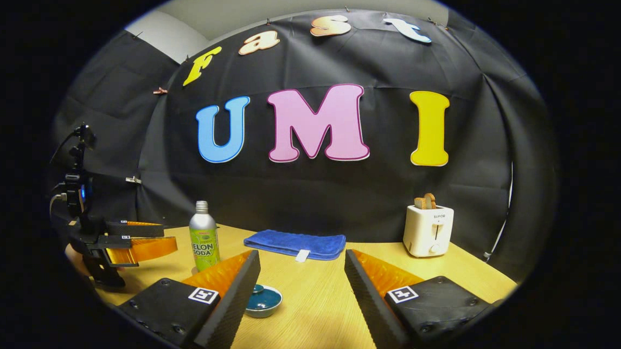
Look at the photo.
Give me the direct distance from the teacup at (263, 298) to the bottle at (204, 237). approx 20.2 centimeters
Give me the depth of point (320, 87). Maybe 60.6 centimeters.
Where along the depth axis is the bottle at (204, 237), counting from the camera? Roughly 29.9 centimeters from the viewpoint.
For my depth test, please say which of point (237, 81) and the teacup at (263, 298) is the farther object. Point (237, 81) is farther.
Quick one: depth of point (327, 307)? 22.8 centimeters or so.
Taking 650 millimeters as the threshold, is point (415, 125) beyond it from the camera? No.
